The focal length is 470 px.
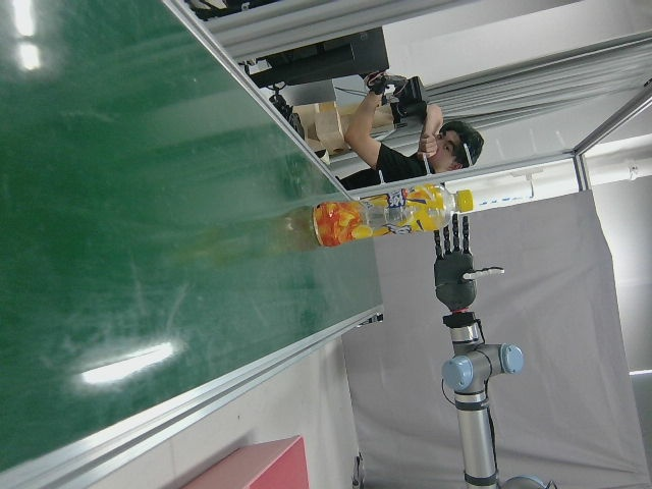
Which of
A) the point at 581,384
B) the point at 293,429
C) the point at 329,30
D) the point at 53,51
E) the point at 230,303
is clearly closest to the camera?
the point at 53,51

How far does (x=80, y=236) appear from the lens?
194 millimetres

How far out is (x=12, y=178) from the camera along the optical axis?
0.165m

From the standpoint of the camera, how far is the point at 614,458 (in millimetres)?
1473

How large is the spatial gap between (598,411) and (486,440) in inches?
23.83

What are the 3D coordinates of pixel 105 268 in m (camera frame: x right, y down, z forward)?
(-0.097, 0.011, 0.206)

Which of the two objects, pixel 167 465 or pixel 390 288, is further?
pixel 390 288

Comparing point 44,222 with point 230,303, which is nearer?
point 44,222

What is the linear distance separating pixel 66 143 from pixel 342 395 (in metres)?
1.472

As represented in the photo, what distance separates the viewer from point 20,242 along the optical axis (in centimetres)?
16.4

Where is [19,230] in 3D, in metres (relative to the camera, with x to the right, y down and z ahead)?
(-0.108, -0.005, 0.164)

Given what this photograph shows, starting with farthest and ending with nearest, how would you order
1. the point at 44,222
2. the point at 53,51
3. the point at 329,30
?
the point at 329,30
the point at 53,51
the point at 44,222

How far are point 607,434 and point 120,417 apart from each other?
1.692 m

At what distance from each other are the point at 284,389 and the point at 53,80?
904 millimetres

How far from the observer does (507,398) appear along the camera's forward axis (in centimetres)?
155.3

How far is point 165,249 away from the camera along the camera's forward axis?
10.16 inches

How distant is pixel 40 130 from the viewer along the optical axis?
18.1 cm

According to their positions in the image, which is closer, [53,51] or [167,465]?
[53,51]

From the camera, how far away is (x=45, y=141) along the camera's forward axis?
0.600 feet

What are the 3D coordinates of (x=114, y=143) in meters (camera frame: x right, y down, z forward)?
(-0.104, -0.049, 0.228)

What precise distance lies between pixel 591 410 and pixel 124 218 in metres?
1.668

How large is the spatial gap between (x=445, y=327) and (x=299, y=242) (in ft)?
3.857

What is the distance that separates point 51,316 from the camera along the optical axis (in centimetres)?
17.2
